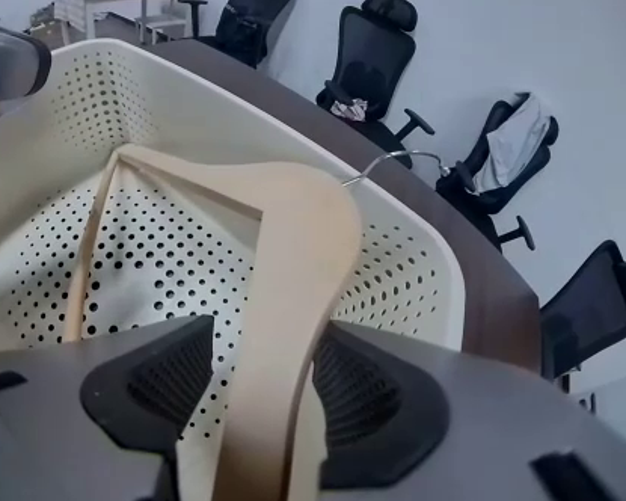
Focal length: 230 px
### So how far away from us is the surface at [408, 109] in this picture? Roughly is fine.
118 cm.

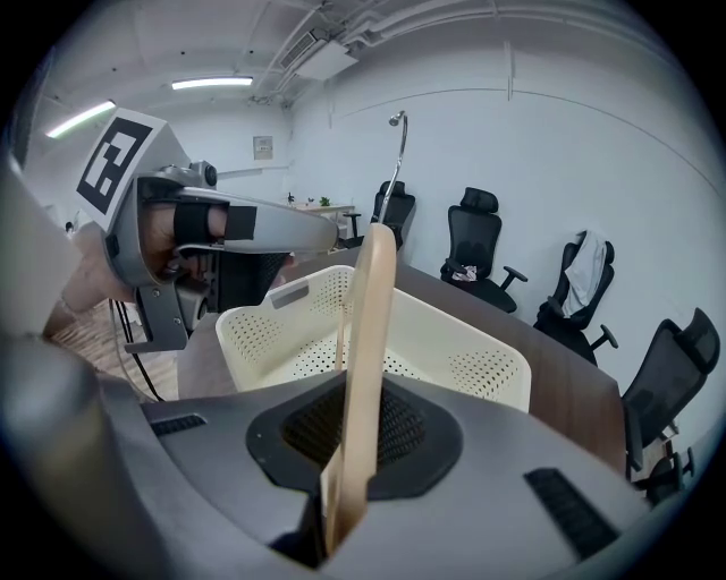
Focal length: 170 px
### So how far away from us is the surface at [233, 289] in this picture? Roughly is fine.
13 cm.

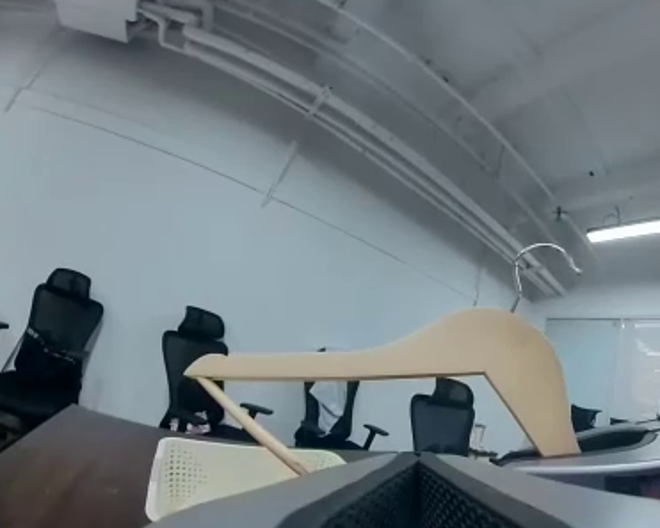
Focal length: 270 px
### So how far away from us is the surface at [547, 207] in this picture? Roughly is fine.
280 cm.

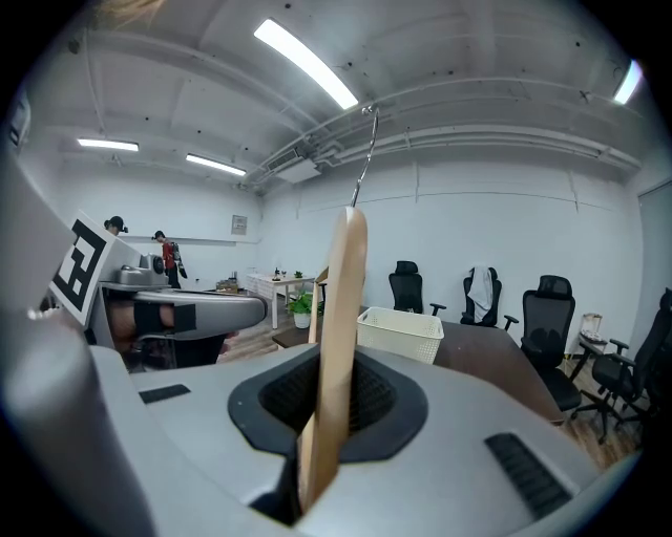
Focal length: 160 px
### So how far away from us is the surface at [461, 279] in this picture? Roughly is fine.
178 cm.

